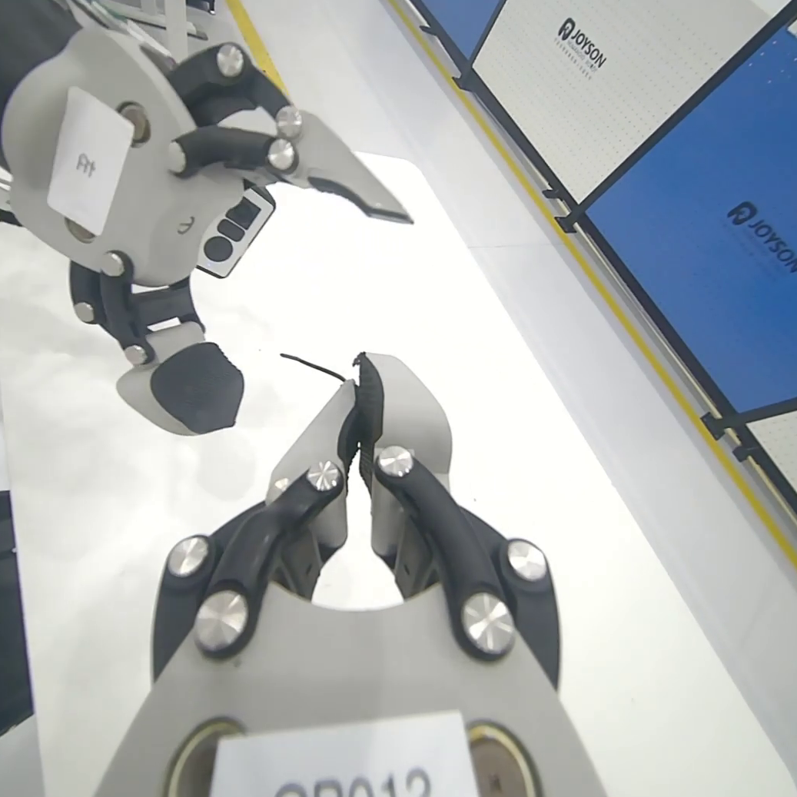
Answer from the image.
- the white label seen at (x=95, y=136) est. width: 2.2 centimeters
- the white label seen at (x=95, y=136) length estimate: 3.8 centimeters
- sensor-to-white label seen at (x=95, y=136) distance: 10.8 centimeters
